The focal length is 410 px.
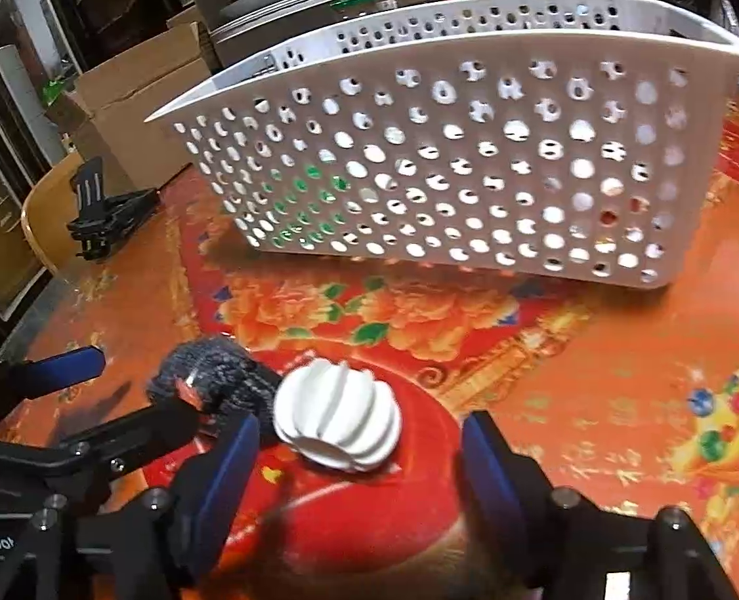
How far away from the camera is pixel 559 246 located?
0.165 m

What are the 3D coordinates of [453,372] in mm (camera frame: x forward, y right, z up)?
(177, 37, -32)

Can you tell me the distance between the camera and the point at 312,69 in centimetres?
13.7

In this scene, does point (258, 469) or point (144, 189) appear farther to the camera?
point (144, 189)

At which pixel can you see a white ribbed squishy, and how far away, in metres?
(337, 416), 0.129 metres

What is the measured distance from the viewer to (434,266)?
0.228m

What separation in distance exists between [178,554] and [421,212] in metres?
0.162

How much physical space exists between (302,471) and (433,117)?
15.3 centimetres

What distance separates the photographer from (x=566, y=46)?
96 mm

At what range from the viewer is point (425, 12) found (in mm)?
273

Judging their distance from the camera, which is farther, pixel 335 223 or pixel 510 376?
pixel 335 223

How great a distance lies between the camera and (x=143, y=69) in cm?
42.5

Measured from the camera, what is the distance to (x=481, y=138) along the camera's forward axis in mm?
137

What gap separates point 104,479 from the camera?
113 millimetres

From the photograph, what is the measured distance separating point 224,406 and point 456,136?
0.459ft

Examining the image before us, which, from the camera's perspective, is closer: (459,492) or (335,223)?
(459,492)

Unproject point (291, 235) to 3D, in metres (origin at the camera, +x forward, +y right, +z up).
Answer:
(0.246, -0.048, 0.040)

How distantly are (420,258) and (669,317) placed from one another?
13.5 centimetres
